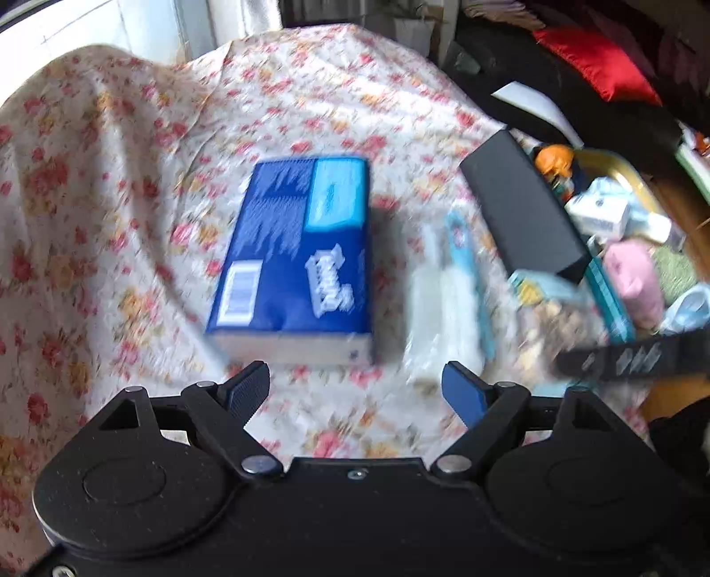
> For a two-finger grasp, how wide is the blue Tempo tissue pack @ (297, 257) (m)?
0.089 metres
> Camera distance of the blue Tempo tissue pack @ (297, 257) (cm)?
18.6 centimetres
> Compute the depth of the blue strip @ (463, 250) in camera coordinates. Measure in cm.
24.4 centimetres
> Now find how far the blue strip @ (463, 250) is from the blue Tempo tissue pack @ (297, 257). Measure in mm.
130 millimetres
